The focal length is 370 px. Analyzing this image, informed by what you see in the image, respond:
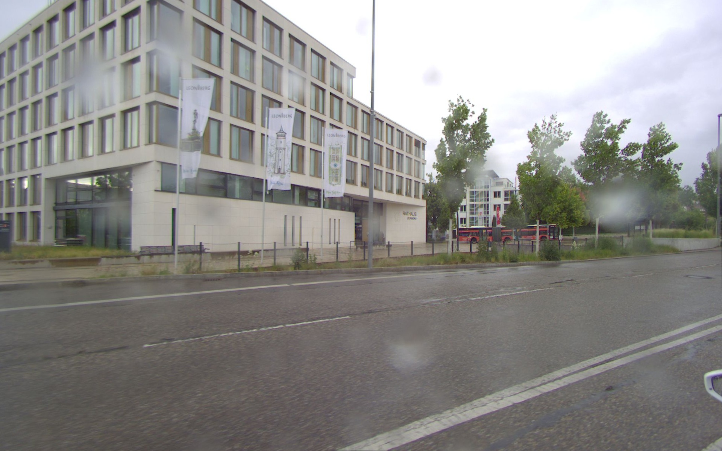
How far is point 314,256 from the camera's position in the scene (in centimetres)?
1286

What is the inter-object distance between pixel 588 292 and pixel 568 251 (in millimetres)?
10195

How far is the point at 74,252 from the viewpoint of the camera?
2048 cm

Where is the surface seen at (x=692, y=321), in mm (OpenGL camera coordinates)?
(5244, -1421, -5898)

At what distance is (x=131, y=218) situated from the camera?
26.3 m

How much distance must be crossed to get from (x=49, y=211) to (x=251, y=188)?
18903 mm

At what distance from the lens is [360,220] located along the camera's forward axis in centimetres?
5248

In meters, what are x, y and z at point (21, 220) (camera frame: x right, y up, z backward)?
(-33.87, 0.76, -36.60)

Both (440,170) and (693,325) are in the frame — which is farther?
(440,170)

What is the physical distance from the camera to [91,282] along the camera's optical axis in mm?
9385

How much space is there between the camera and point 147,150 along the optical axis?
24.1m

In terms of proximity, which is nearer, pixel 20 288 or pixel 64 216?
pixel 20 288

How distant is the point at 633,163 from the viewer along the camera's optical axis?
22.5 meters

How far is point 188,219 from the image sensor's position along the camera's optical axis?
2605 cm

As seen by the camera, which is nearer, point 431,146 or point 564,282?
point 564,282

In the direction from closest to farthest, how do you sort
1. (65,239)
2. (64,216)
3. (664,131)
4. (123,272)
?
(123,272) < (664,131) < (65,239) < (64,216)

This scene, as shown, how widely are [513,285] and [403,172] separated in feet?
160

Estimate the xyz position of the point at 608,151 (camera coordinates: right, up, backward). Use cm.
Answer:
(1266, 383, -1913)

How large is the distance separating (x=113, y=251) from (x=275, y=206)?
45.1ft

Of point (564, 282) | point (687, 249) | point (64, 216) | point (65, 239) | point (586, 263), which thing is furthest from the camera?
point (64, 216)

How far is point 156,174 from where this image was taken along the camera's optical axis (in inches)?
957

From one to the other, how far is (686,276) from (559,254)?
5865mm

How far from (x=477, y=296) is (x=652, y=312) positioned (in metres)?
2.94
